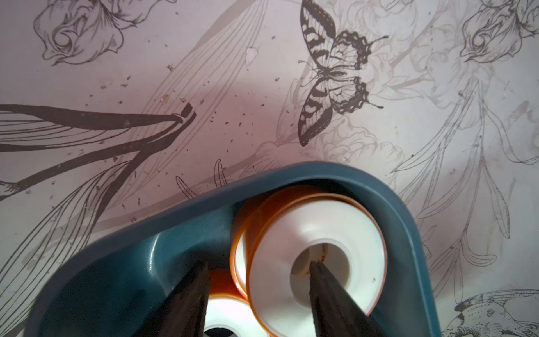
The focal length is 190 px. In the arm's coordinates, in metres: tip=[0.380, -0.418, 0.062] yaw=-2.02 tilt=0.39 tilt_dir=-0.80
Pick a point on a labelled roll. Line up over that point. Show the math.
Labelled roll: pixel (229, 312)
Spot straight below the gripper: (261, 272)
Gap right in the picture ~ -0.017 m
Gap up in the picture ~ -0.032 m
Picture right, in the arm's axes = (cos(yaw), sin(yaw)) = (cos(-2.02), sin(-2.02)) = (-0.434, -0.901)
Picture up, in the arm's axes = (-sin(yaw), cos(yaw)) = (0.901, -0.434)
Move = gap right * picture right + gap up * picture up = -0.017 * (-0.434, -0.901) + (-0.032) * (0.901, -0.434) = (-0.021, 0.029) m
New position = tip + move = (0.380, -0.418) + (-0.021, 0.029) = (0.359, -0.389) m
Distance to move = sqrt((-0.021)**2 + 0.029**2) = 0.036 m
Lined up to begin with (within 0.02 m)? 0.036 >= 0.02, so no
